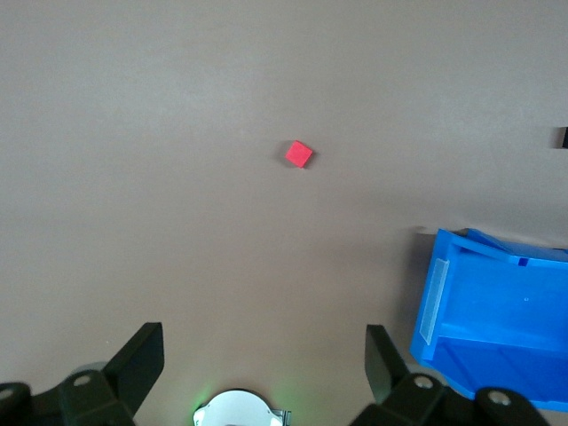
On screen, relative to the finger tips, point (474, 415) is lower.
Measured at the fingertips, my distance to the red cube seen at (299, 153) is 17.1 in.
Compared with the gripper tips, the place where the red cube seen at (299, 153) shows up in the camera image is higher.
